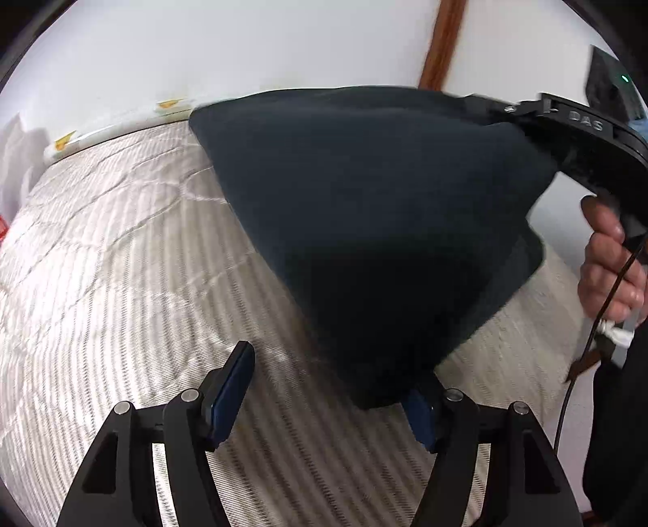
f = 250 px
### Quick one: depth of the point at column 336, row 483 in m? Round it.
0.08 m

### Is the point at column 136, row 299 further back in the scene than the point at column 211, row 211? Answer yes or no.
no

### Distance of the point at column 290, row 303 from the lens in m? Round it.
0.14 m

